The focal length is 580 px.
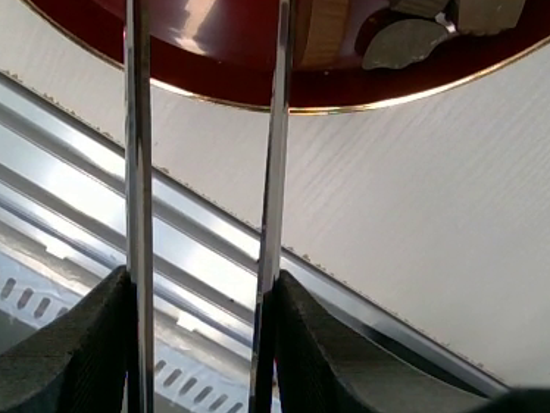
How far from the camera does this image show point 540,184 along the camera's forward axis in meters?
0.28

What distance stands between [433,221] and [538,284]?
6.8cm

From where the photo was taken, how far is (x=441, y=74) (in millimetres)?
228

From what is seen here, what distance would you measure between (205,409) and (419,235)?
0.559ft

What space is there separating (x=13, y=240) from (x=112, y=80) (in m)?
0.11

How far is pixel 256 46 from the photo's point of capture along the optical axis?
0.791 feet

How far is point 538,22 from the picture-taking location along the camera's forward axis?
0.22 m

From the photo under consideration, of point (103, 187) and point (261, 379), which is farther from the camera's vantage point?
point (103, 187)

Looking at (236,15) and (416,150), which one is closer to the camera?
(236,15)

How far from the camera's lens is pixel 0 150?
0.27m

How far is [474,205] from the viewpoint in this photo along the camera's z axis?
0.928 feet

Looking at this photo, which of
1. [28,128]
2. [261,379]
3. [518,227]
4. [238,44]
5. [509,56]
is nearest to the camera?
[261,379]

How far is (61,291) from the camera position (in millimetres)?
312

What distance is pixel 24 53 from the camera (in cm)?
24.8

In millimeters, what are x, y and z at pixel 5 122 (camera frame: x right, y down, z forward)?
(-129, -40, 263)

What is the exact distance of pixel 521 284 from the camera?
1.000 ft

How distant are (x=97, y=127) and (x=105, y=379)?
191 millimetres

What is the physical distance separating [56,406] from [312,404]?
0.04 m

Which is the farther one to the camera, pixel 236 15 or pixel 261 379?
pixel 236 15

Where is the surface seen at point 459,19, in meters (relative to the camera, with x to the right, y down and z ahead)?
(0.067, -0.069, 0.219)

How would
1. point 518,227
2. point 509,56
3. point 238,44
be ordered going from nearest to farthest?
point 509,56
point 238,44
point 518,227

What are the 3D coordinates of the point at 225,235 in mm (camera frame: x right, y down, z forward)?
(-26, 15, 294)

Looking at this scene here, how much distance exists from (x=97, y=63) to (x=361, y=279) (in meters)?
0.17
